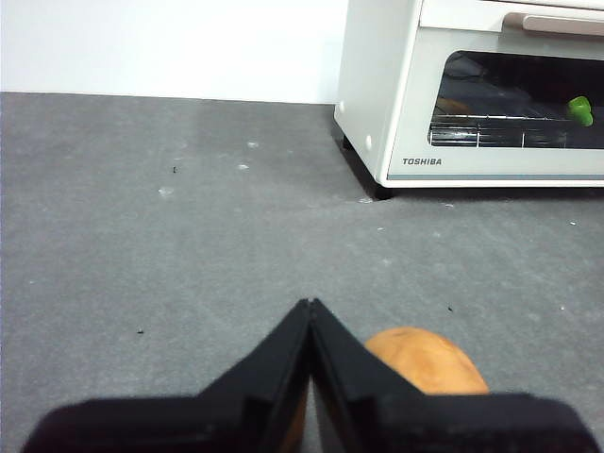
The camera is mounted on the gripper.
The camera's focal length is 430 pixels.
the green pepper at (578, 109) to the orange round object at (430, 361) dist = 378mm
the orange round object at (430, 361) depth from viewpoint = 167mm
